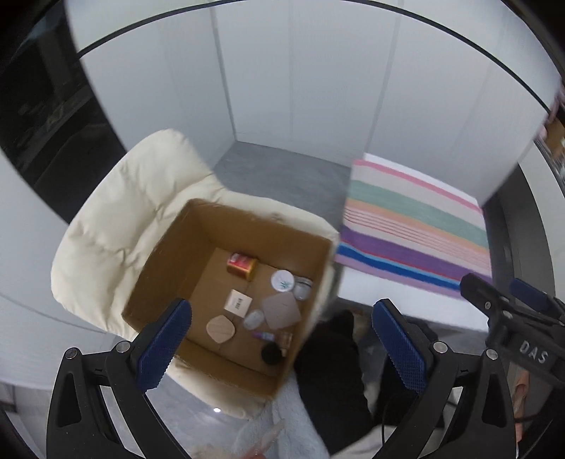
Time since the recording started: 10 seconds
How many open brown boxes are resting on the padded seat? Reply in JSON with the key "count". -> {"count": 1}
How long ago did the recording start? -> The recording started 10 seconds ago.
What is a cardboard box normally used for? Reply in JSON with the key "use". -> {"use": "storing or carrying things"}
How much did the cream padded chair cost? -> The photo doesn't show what the chair cost, so I can't tell.
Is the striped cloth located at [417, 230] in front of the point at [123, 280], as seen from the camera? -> No
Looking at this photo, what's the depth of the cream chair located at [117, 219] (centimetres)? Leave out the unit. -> 38.8
